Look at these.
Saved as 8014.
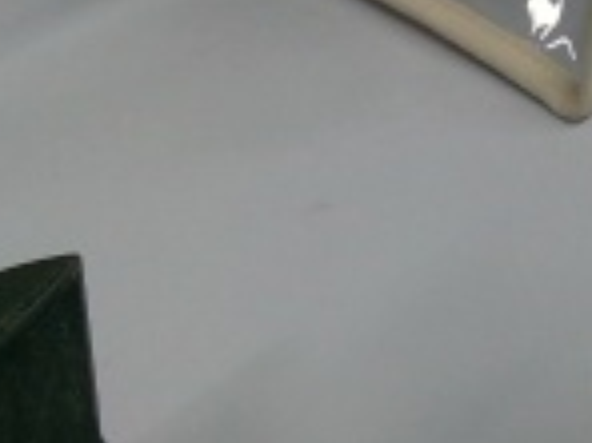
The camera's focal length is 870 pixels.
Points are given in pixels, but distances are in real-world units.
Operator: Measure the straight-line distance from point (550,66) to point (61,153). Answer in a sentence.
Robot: A straight line from point (550,66) to point (61,153) would be 0.125 m long.
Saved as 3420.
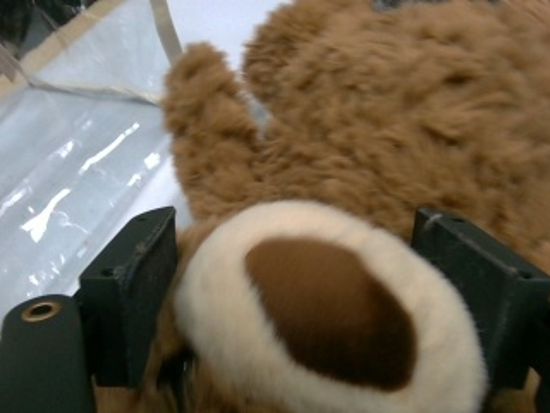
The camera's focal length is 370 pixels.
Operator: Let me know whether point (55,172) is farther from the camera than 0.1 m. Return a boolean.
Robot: True
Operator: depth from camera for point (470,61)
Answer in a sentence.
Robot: From where the picture was taken, point (470,61) is about 0.137 m away.
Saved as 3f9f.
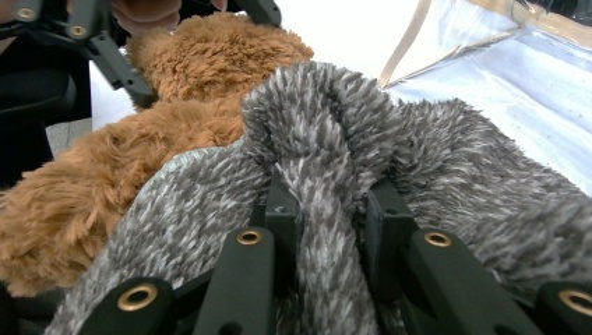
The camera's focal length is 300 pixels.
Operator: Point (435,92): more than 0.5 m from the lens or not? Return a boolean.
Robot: False
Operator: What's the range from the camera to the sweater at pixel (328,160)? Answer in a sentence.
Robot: Along the camera's viewing axis, the sweater at pixel (328,160) is 0.082 m out.
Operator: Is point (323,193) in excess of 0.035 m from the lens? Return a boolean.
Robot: True
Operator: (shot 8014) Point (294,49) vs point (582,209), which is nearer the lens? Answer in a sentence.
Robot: Between point (294,49) and point (582,209), the one closer to the camera is point (582,209).
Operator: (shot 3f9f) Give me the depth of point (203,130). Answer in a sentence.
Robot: From the lens, point (203,130) is about 0.148 m away.
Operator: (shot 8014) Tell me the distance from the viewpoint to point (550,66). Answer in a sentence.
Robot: The z-distance from the camera to point (550,66) is 0.218 m.
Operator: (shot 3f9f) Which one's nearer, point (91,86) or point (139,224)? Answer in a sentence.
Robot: Point (91,86) and point (139,224) differ in depth, and the closer of them is point (139,224).
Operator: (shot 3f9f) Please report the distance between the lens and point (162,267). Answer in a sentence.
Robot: Point (162,267) sits 0.080 m from the camera.
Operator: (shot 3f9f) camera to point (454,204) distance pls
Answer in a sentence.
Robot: The z-distance from the camera to point (454,204) is 0.089 m.
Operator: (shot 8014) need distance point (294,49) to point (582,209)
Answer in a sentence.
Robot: A string stretched from point (294,49) to point (582,209) would measure 0.094 m.
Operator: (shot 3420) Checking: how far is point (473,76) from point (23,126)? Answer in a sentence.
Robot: Between point (473,76) and point (23,126), the distance is 0.353 m.
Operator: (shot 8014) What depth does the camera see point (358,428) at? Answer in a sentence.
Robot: The distance between the camera and point (358,428) comes out to 0.160 m.
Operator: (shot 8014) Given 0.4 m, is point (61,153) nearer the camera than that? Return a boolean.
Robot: True
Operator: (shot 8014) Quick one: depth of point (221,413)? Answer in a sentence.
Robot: Point (221,413) appears at a camera distance of 0.167 m.
